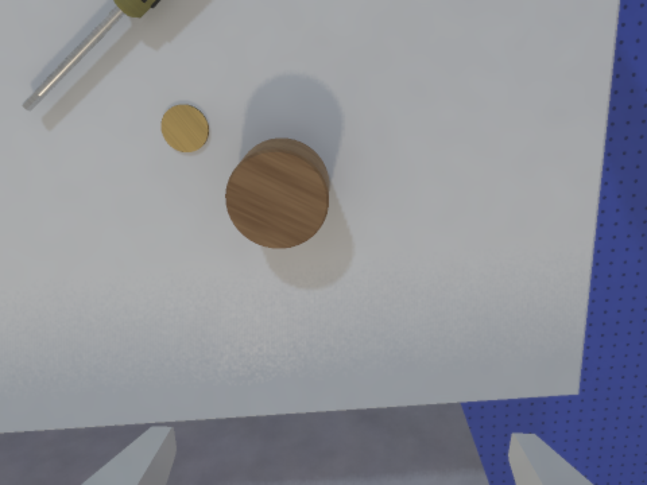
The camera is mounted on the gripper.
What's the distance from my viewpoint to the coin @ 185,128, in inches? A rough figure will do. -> approximately 10 in
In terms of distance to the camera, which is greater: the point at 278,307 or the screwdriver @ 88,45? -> the point at 278,307
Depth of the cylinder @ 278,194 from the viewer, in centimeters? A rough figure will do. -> approximately 23 cm
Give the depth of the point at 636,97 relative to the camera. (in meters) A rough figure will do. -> approximately 1.02 m
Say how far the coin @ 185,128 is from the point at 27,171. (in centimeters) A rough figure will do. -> approximately 9 cm
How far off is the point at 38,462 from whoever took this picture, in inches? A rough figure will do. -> approximately 28 in
